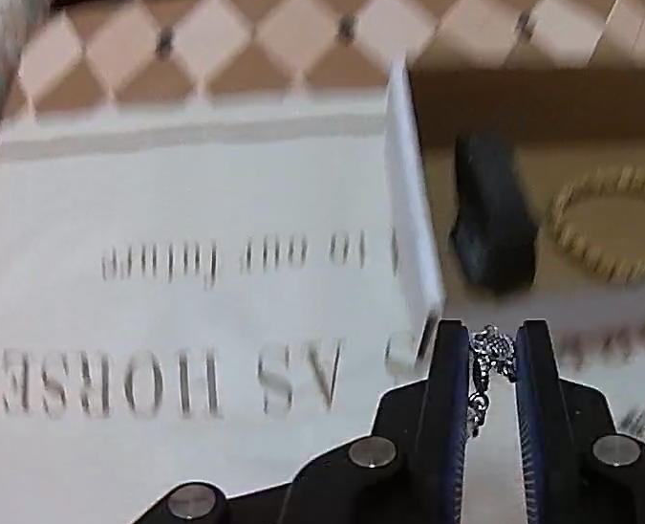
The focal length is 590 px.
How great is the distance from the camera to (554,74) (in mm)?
261

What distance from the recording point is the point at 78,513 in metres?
0.246

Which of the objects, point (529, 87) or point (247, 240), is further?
point (247, 240)

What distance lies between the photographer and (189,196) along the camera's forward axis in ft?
1.021

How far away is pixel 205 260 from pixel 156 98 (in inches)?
4.43

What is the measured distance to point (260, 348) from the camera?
0.276 m

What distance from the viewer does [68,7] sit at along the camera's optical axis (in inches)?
39.74

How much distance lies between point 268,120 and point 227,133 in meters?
0.025

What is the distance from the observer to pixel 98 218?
1.011 feet

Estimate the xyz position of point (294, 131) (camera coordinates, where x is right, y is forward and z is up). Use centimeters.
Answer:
(-1.7, 32.5, 7.2)

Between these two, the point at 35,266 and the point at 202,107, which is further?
the point at 202,107

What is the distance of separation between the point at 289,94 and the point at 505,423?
8.53 inches

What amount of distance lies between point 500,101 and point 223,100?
16.1 centimetres

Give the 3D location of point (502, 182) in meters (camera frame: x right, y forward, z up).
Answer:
(0.078, 0.247, 0.035)

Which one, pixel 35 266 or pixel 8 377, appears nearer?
pixel 8 377

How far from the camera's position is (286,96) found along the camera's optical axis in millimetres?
335

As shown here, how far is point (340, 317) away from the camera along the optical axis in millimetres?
280

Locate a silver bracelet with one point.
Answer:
(496, 348)
